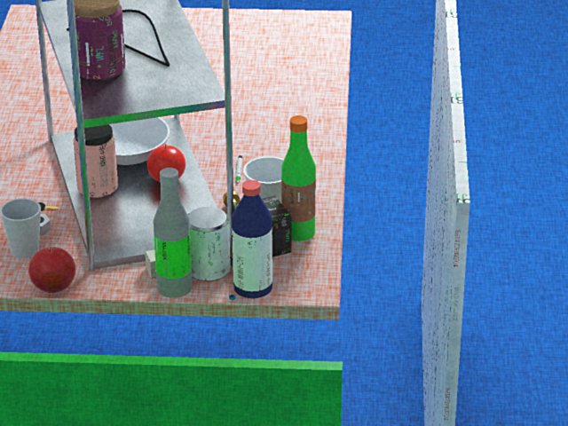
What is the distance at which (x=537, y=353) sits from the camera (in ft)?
13.230

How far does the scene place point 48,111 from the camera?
3.277 m

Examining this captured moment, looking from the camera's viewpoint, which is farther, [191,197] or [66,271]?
[191,197]

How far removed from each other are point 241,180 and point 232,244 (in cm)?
22.3

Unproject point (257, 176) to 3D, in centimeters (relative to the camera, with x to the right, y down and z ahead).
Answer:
(-4.8, -6.7, 313.4)

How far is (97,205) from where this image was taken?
3.106m

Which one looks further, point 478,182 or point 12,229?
point 478,182

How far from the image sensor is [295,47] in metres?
3.635

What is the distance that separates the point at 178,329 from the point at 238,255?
4.231 ft

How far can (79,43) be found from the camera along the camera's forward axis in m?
2.874

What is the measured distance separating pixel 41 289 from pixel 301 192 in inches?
18.77

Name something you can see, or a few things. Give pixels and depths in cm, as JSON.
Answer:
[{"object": "can", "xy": [209, 243], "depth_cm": 288.6}]

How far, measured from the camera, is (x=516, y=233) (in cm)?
444.7

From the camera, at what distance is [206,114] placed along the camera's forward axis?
11.172 ft

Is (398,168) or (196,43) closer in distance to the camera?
(196,43)

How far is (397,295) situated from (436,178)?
747 millimetres

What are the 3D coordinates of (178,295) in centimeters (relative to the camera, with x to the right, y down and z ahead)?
(-17.7, 14.0, 289.5)

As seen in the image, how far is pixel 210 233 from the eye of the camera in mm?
2876
